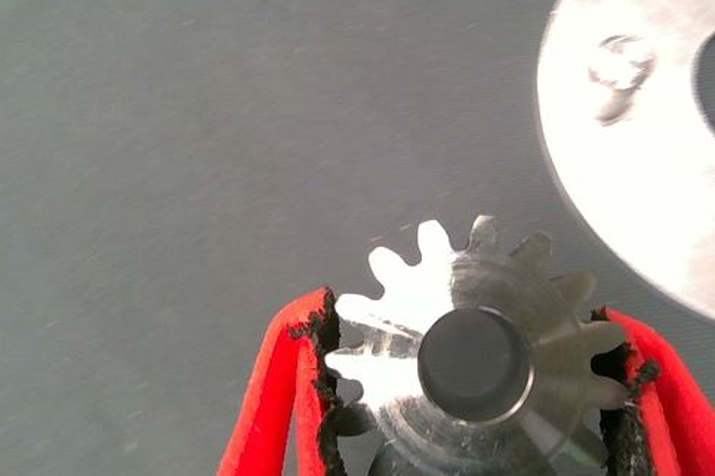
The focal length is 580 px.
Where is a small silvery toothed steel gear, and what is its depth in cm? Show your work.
Position in the image: (489, 430)
Edges: (345, 378), (590, 365)
Span in the image = sqrt((590 - 345)**2 + (378 - 365)**2) = 245 px
Real span ~ 3.2 cm
Depth = focal length * real span / span in the image = 580 * 3.2 / 245 = 7.6 cm
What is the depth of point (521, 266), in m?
0.079
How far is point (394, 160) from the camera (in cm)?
16.7
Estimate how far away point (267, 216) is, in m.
0.164
